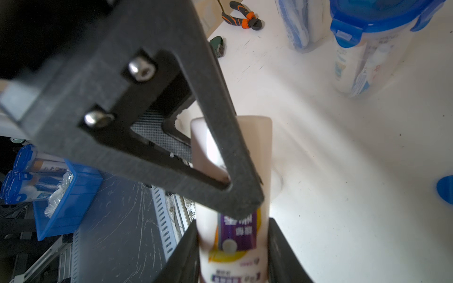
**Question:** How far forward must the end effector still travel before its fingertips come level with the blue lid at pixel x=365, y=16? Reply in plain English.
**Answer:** Along the gripper's pointing direction, the blue lid at pixel x=365, y=16 lies ahead of the fingertips by 11.6 cm.

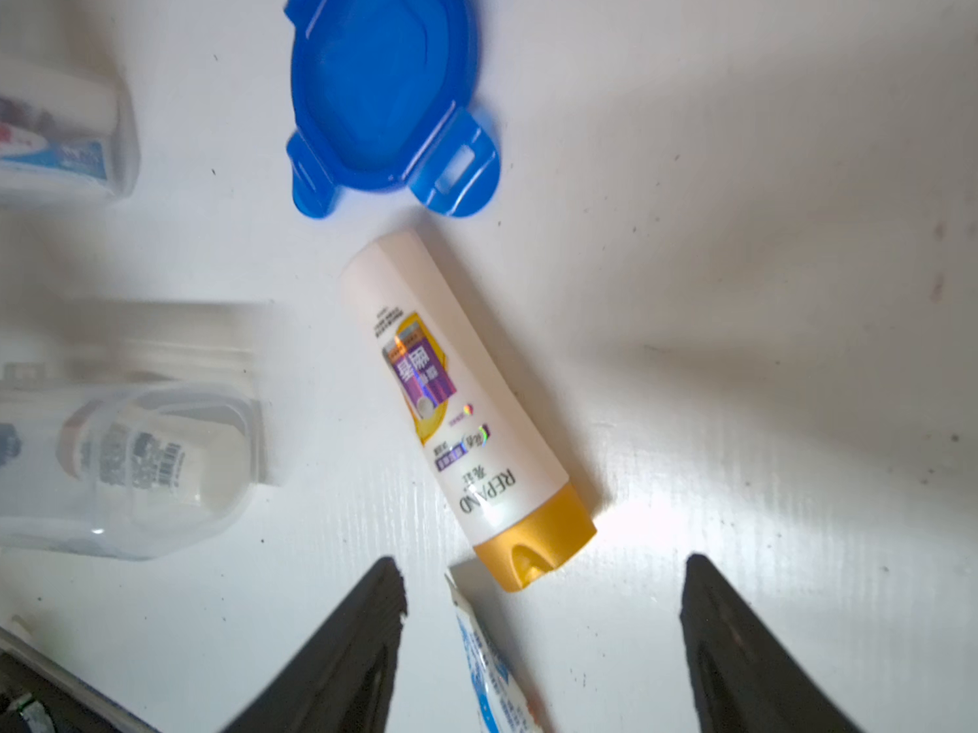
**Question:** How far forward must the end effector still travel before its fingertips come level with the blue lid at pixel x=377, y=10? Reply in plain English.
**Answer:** Along the gripper's pointing direction, the blue lid at pixel x=377, y=10 lies ahead of the fingertips by 12.5 cm.

